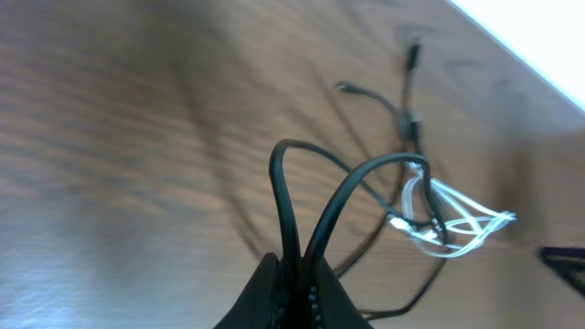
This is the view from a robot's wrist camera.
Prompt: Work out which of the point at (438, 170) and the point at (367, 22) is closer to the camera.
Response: point at (367, 22)

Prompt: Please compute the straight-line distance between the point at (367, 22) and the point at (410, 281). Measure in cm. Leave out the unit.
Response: 30.2

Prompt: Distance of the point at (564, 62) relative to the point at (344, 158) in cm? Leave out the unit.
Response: 53.8

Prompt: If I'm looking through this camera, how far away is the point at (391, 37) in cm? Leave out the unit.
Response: 35.6

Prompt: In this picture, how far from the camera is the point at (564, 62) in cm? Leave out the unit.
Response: 54.2

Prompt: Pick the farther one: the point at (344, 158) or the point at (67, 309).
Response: point at (344, 158)

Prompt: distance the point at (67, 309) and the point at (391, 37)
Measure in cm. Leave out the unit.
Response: 39.5

